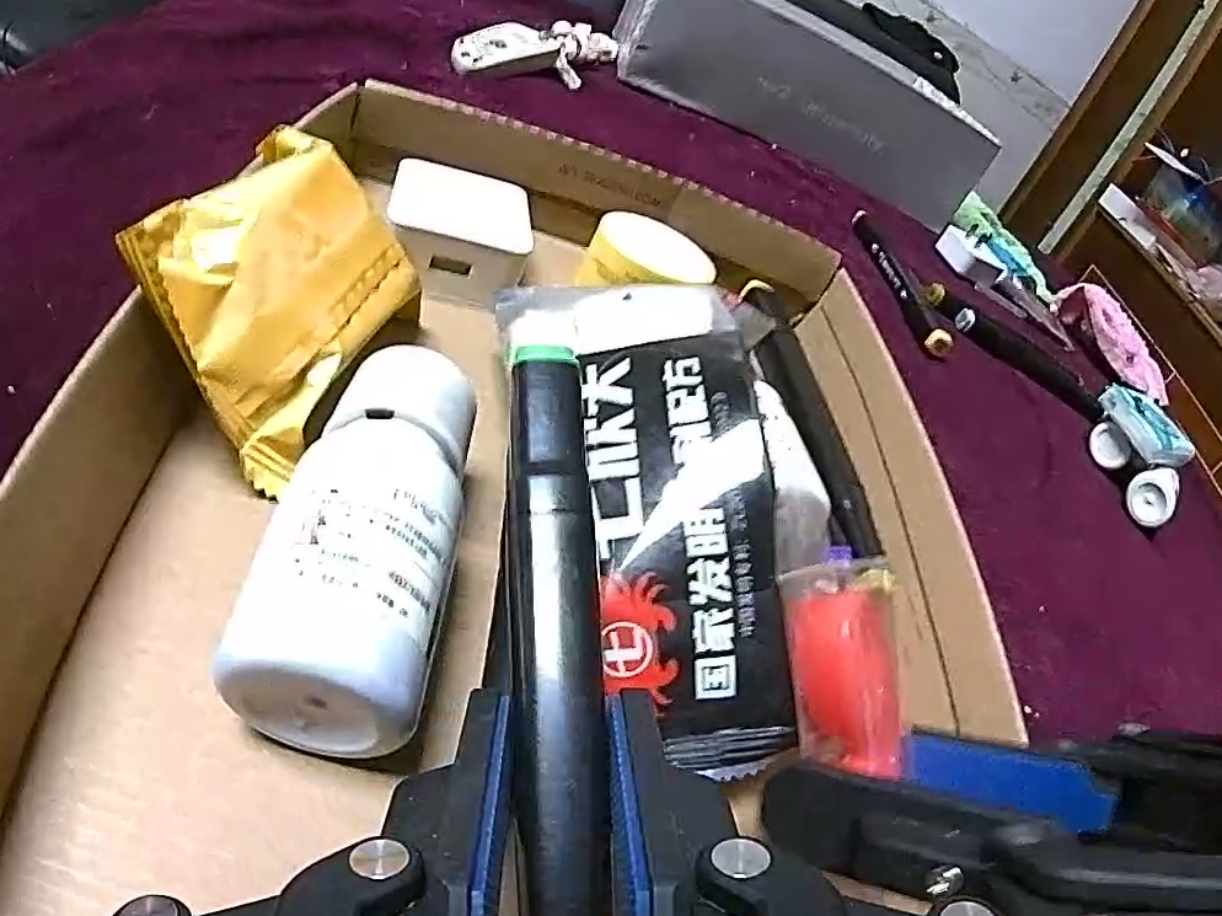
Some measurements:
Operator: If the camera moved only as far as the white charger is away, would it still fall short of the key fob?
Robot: Yes
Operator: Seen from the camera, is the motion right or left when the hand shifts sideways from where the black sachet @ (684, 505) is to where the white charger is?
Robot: Left
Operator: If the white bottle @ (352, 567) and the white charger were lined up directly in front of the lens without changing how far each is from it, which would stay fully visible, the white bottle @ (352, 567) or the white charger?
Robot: The white bottle
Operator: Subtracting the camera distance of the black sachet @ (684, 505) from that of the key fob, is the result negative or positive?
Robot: Positive
